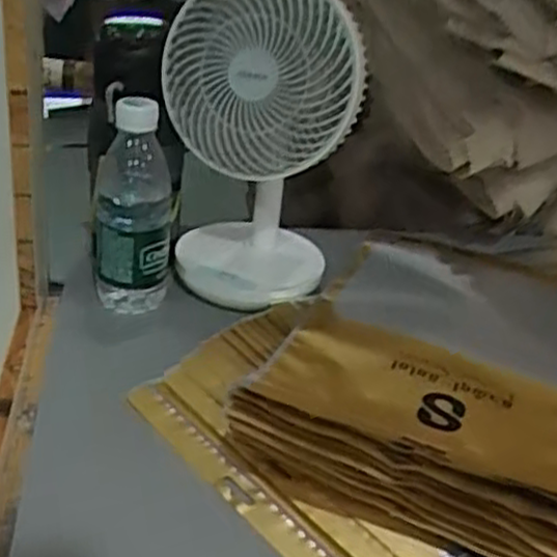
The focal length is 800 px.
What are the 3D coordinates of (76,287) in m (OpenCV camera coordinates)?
(-0.186, 0.009, 0.726)

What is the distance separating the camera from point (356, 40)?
1.960ft

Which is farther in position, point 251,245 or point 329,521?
point 251,245

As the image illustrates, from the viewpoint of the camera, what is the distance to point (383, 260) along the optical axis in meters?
0.749

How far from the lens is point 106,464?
63.2cm

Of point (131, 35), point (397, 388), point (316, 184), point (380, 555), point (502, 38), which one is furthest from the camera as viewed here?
point (316, 184)

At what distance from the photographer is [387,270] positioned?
2.405ft

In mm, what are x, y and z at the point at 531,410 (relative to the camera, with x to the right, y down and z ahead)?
(178, 93, 574)

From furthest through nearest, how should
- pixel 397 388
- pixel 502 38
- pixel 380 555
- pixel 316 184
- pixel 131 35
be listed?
pixel 316 184, pixel 502 38, pixel 131 35, pixel 397 388, pixel 380 555

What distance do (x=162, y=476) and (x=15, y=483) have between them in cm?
14.6

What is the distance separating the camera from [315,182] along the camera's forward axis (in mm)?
1263

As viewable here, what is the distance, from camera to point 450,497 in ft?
1.543

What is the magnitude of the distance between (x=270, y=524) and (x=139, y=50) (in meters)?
0.381

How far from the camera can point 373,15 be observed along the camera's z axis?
96.9cm

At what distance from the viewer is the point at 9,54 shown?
632 millimetres

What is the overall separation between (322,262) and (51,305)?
24.5 cm

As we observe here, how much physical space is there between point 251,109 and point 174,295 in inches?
6.68

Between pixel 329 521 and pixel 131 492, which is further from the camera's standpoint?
pixel 131 492

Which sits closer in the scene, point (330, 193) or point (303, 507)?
point (303, 507)

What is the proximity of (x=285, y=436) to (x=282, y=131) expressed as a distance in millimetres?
248

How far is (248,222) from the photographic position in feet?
2.528

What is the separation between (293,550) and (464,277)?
36.4cm

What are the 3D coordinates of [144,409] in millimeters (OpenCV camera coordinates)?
(-95, 93, 563)
